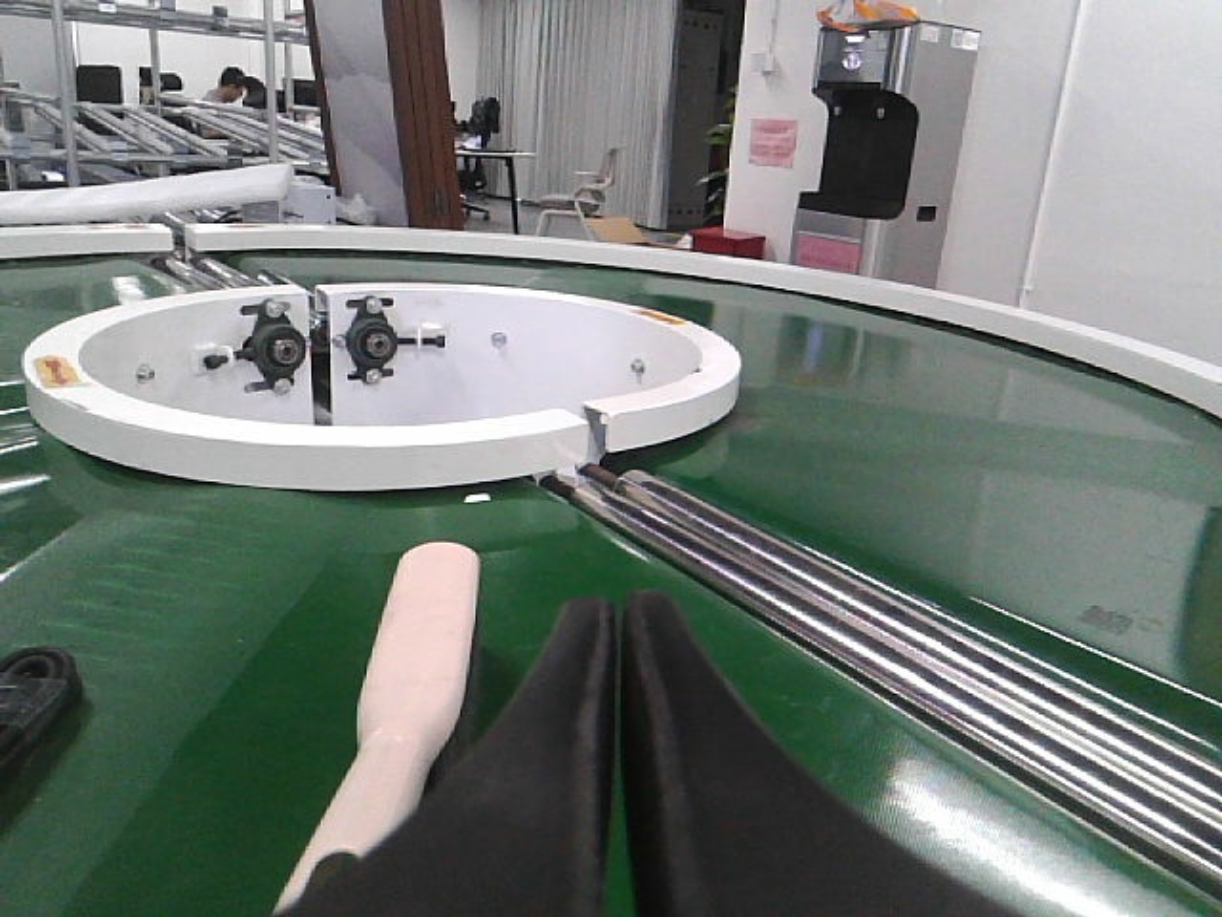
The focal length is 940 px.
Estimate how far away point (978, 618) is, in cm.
53.2
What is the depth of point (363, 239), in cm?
161.6
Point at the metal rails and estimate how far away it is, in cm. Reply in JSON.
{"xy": [860, 631], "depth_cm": 50.6}
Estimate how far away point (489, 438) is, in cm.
64.5
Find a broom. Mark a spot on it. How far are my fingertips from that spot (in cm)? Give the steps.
Where the fingertips would meet: at (614, 659), depth ≈ 12.0 cm
Broom: at (413, 665), depth ≈ 34.7 cm
Ahead = object depth - fingertip depth = 34.7 - 12.0 = 22.7 cm
Right of the fingertips ≈ -7.4 cm
Down from the fingertips ≈ 5.9 cm
Distance = √(ahead² + right² + down²) = √(22.7² + (-7.4)² + 5.9²) = 24.6 cm
